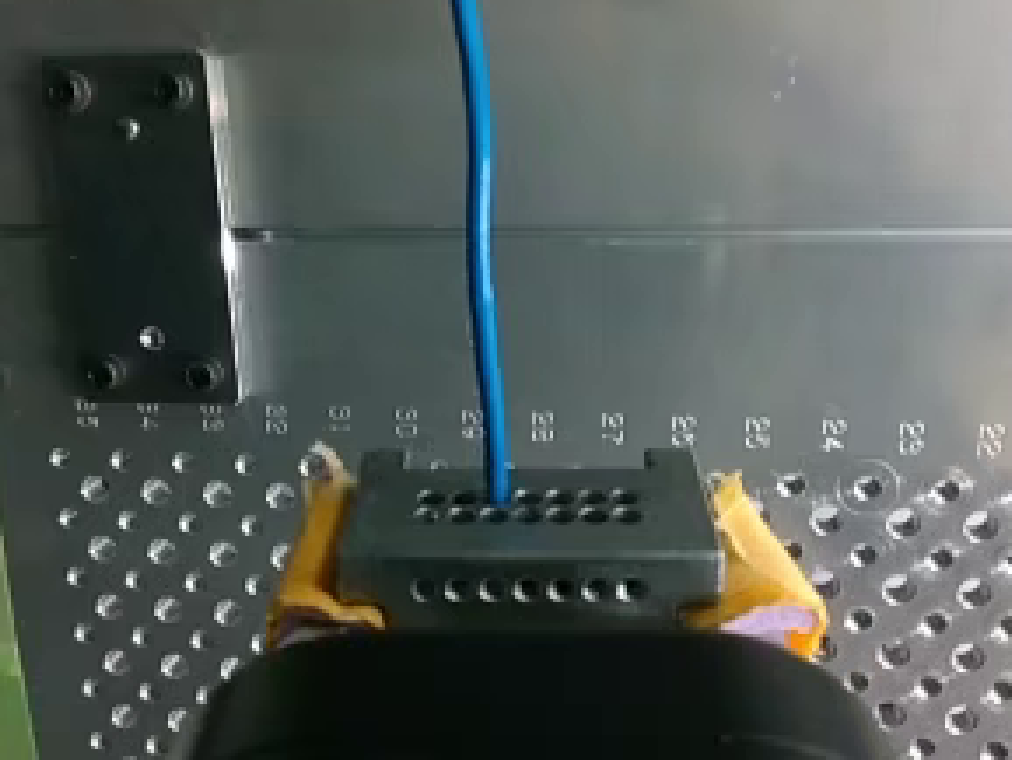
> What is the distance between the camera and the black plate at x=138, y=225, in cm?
about 30.0 cm
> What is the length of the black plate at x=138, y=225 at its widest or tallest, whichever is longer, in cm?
about 9.8 cm
